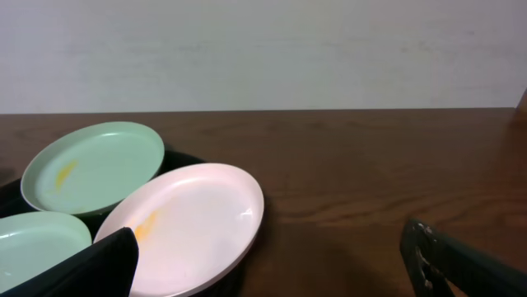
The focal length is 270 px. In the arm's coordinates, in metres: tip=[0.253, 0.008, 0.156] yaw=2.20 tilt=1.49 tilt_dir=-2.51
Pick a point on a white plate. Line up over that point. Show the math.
White plate: pixel (193, 223)
Going straight down, the gripper lands: below the picture
Error right in the picture: about -0.081 m
Error up in the picture: about 0.158 m
Picture right, in the arm's axes = (cos(yaw), sin(yaw)) = (cos(2.20), sin(2.20)) = (-0.589, 0.808)
Picture up, in the arm's axes = (-sin(yaw), cos(yaw)) = (-0.808, -0.589)
Move = error right * picture right + error up * picture up = -0.081 * (-0.589, 0.808) + 0.158 * (-0.808, -0.589) = (-0.080, -0.159) m
Target = tip + move = (0.253, 0.008) + (-0.080, -0.159) = (0.173, -0.151) m
Distance to move = sqrt((-0.080)^2 + (-0.159)^2) = 0.178 m
Already lined up (within 0.02 m)? 0.178 >= 0.02, so no
